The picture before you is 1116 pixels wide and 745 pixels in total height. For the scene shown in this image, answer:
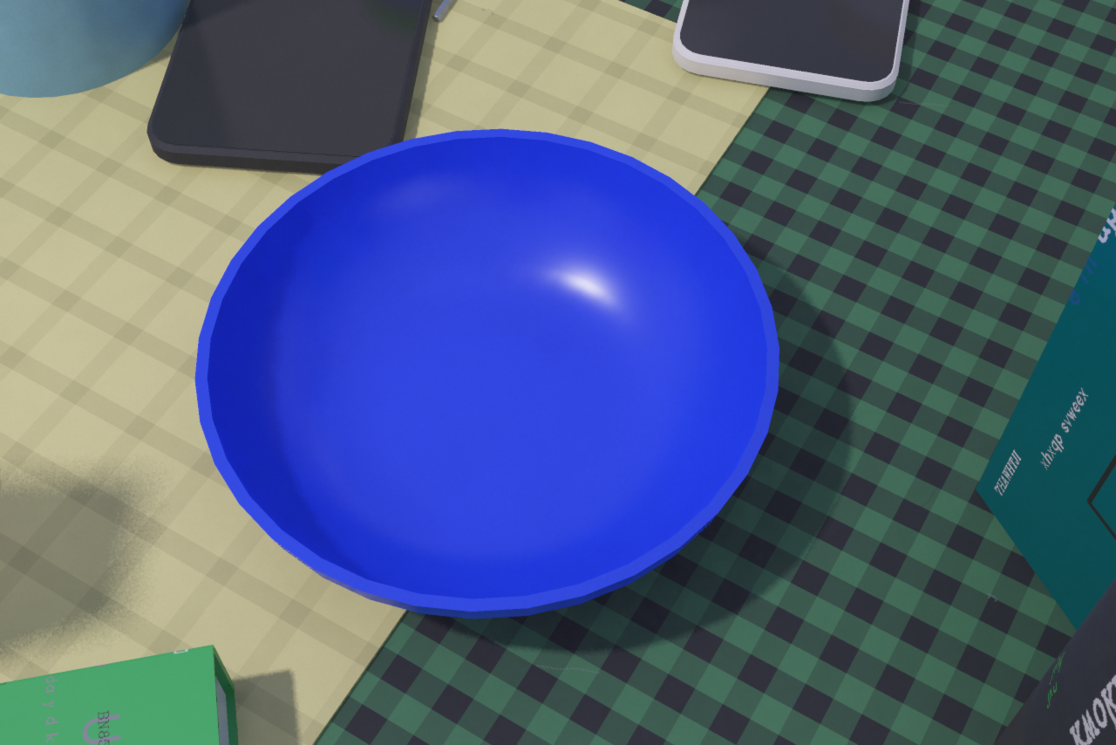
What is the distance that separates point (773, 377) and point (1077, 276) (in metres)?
0.12

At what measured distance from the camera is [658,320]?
1.277 ft

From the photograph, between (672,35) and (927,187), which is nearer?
(927,187)

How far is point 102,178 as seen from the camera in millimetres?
434

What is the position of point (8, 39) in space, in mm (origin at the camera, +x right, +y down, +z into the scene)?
(-166, -100, 432)

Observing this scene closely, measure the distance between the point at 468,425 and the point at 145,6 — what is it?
0.589 ft

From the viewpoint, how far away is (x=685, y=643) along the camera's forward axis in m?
0.35

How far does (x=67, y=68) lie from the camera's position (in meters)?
0.45

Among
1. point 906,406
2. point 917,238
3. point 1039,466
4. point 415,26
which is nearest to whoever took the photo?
point 1039,466

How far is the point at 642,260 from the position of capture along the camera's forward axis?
39.3 cm

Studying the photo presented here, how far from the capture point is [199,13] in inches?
18.18

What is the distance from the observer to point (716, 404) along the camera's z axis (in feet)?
1.21

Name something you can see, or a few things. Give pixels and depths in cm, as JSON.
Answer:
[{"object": "bowl", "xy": [487, 372], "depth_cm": 38.9}]

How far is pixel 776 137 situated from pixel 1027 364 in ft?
0.35

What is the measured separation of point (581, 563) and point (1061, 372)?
0.12m

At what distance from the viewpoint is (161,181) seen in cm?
43.3

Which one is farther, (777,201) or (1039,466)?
(777,201)

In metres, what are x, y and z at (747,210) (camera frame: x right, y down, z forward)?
(0.057, -0.048, 0.427)
